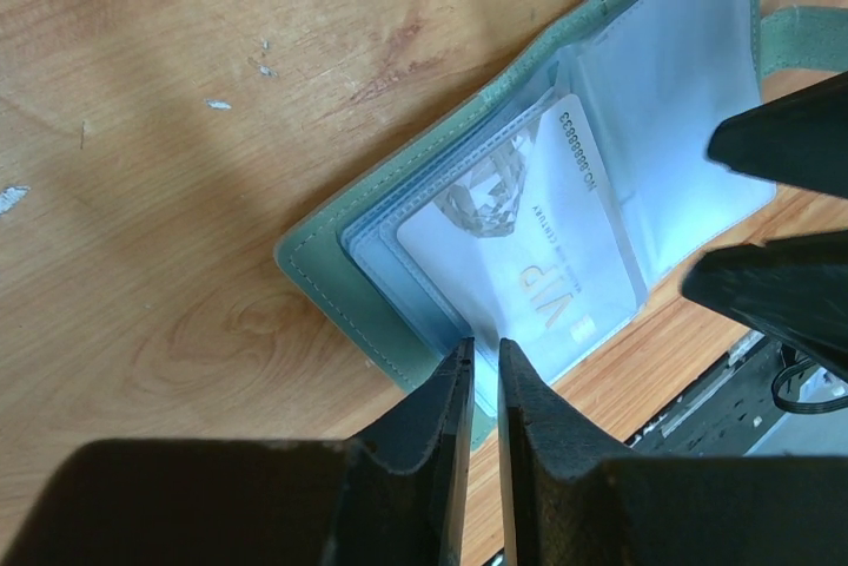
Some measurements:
Find the true width of the pale credit card.
(1) 5.4 centimetres (2) 1.9 centimetres (3) 3.2 centimetres
(1)
Find the depth of the pale credit card.
(1) 13.3 centimetres (2) 27.3 centimetres
(1)
